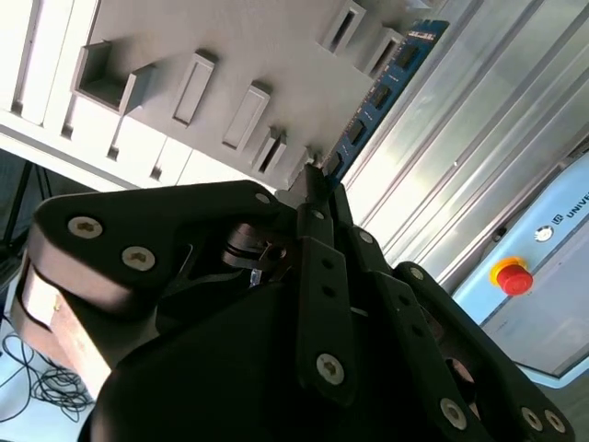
Question: Let me know the depth of pixel <282, 265>.
Options: 225 millimeters | 325 millimeters | 157 millimeters | 109 millimeters
Answer: 109 millimeters

Question: Let me know the depth of pixel <132, 150>.
Options: 548 millimeters | 320 millimeters
Answer: 320 millimeters

Question: Let me know the depth of pixel <240, 221>.
Options: 37 millimeters | 63 millimeters | 184 millimeters | 108 millimeters
Answer: 108 millimeters

Question: Let me know the depth of pixel <277, 266>.
Options: 112 millimeters | 67 millimeters | 40 millimeters
Answer: 112 millimeters

Question: Let me know the depth of pixel <42, 251>.
Options: 71 millimeters | 111 millimeters | 173 millimeters | 45 millimeters
Answer: 71 millimeters

Question: Let me know the depth of pixel <479, 401>.
Options: 93 millimeters | 346 millimeters | 179 millimeters
Answer: 93 millimeters

Question: What distance separates pixel <235, 378> from the camera?
Options: 161 millimeters | 102 millimeters | 255 millimeters | 64 millimeters
Answer: 64 millimeters

Question: Estimate how far pixel <42, 251> lies from pixel <235, 378> in the physical scene.
Options: 12 millimeters | 45 millimeters | 87 millimeters | 23 millimeters
Answer: 45 millimeters

